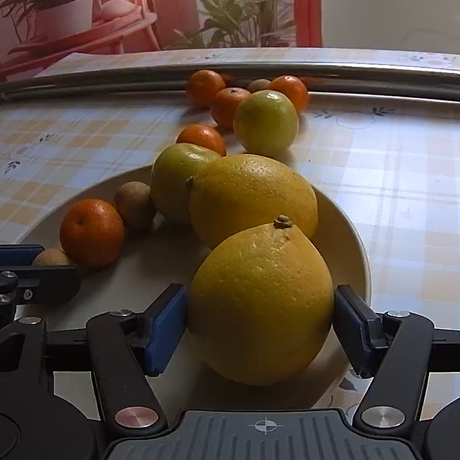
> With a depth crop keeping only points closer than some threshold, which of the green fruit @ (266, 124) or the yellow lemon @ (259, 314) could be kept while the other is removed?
The yellow lemon.
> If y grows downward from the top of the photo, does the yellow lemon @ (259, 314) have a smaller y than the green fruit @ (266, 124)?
No.
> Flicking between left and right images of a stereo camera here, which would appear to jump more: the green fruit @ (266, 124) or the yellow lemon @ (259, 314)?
The yellow lemon.
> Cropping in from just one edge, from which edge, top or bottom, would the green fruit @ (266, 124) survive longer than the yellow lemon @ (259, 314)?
Bottom.
